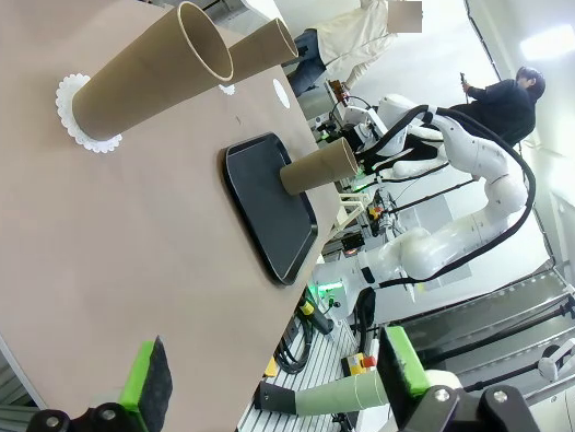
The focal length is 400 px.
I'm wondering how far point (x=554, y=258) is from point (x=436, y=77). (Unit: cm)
Around 254.3 cm.

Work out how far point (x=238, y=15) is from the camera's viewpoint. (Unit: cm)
Around 137.2 cm.

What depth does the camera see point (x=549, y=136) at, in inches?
Around 132.0 in.

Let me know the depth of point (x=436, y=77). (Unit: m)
Around 3.196 m.

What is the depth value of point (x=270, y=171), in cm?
Around 81.6 cm.

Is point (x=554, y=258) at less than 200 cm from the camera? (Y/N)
N.

